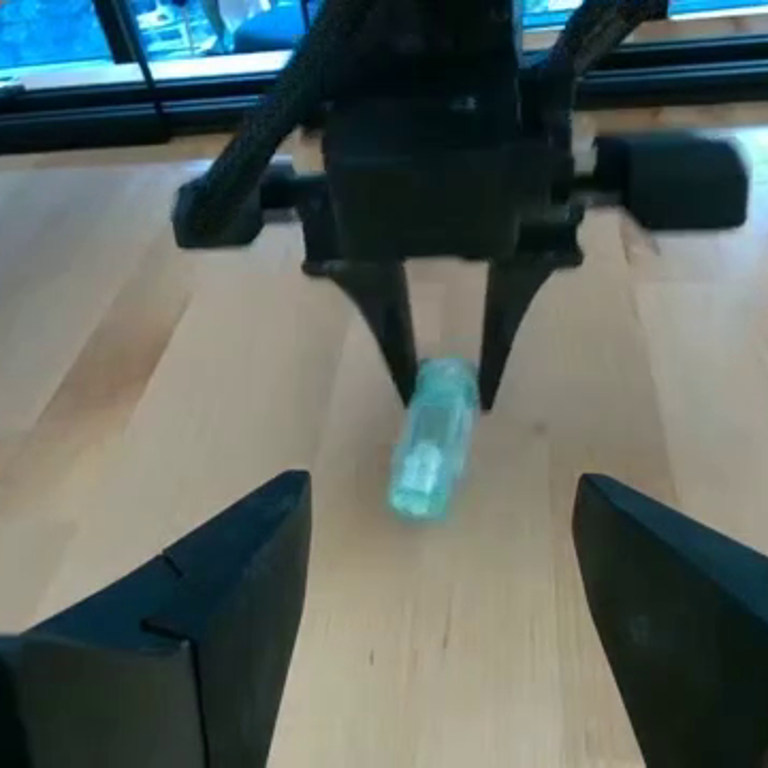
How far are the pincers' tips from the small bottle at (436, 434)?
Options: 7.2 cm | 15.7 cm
15.7 cm
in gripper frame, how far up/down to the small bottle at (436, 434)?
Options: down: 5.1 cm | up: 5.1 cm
down: 5.1 cm
